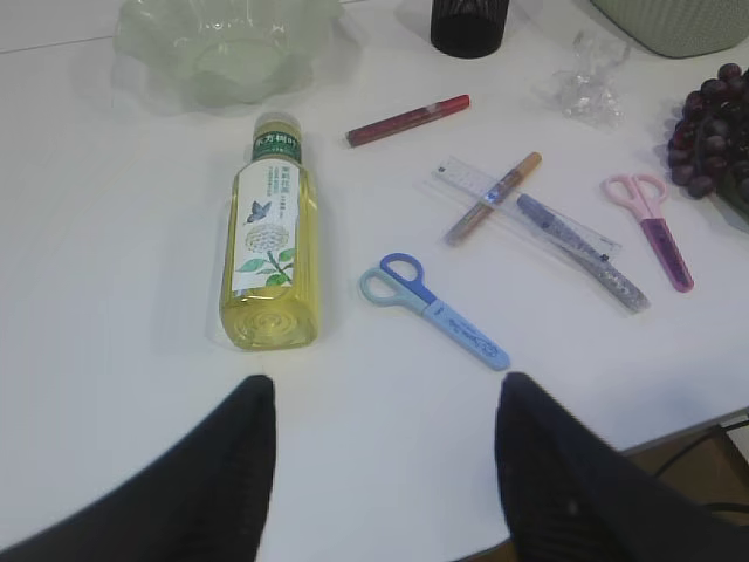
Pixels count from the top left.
Which side edge of the image does the bottle at (269, 307) fail to be nearer to than the scissors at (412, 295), left or right?
right

If I poke the right side of the bottle at (269, 307), as seen in the image, does it move closer to the scissors?
no

